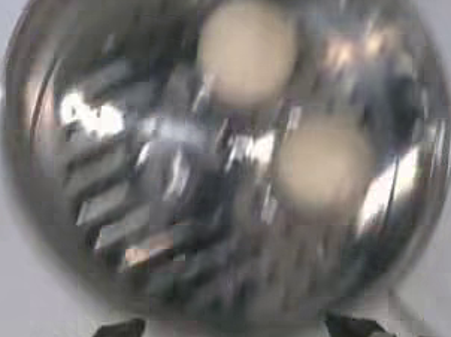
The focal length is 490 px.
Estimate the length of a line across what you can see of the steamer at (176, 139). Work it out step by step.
Actual size ~ 28.8 cm
Opposite edges: (2, 139), (450, 139)
Apparent size = 450 - 2 = 448 px
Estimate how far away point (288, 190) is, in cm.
37.4
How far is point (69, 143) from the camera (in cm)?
37.1
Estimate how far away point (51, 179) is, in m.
0.36
